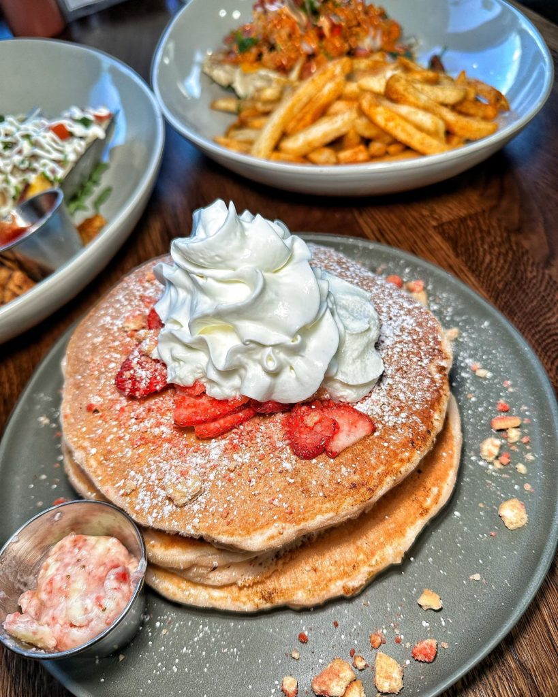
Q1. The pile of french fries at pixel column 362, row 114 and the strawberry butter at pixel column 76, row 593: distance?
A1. approximately 0.319 m

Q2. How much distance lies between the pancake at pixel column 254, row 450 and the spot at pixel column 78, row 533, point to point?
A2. approximately 0.082 m

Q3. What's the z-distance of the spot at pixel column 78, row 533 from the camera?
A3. approximately 0.313 m

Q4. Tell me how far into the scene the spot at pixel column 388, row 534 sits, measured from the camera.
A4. approximately 0.321 m

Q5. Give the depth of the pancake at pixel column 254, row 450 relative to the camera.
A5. approximately 0.312 m

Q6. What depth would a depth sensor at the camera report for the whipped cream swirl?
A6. approximately 0.301 m

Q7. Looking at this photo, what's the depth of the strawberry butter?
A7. approximately 0.290 m

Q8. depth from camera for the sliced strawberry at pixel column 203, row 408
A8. approximately 0.315 m

